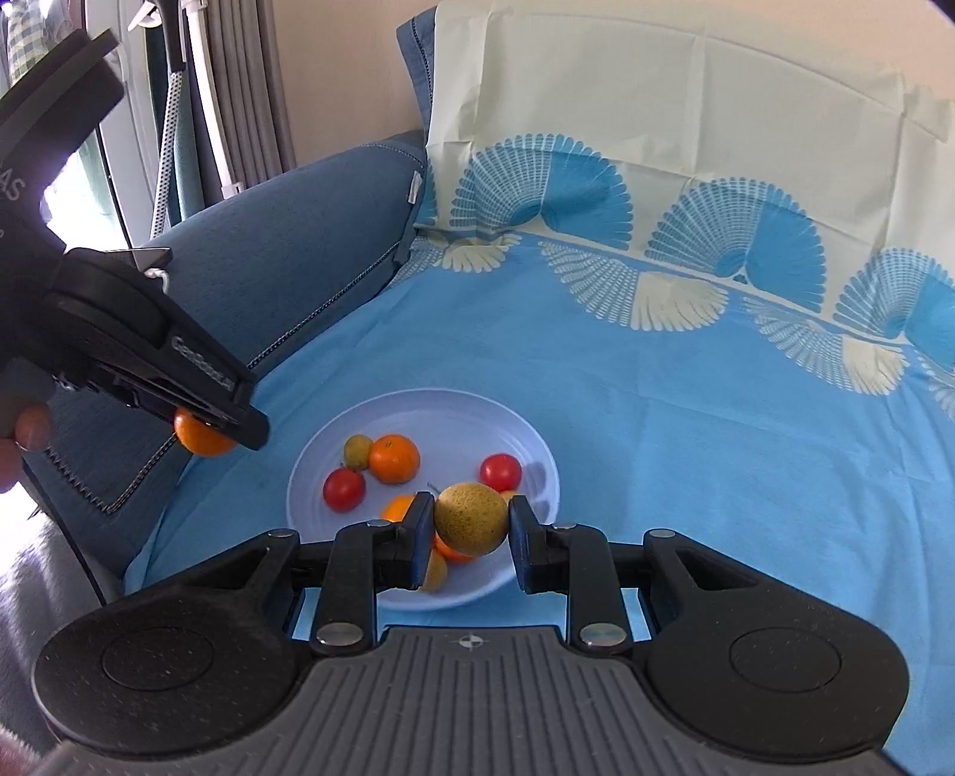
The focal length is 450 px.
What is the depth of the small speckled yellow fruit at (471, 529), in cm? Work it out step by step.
Real size ≈ 2.2 cm
Edges: (471, 483), (471, 556)
Size in the image = 556 - 483 = 73 px
Distance = focal length * real size / size in the image = 450 * 2.2 / 73 = 13.6 cm
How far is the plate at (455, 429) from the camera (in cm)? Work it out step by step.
Real size ≈ 19.5 cm
Edges: (292, 470), (549, 451)
Size in the image = sqrt((549 - 292)^2 + (470 - 451)^2) = 258 px
Distance = focal length * real size / size in the image = 450 * 19.5 / 258 = 34.0 cm
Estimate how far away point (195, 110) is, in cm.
58.4
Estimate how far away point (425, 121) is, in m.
0.63
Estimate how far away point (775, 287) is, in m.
0.51
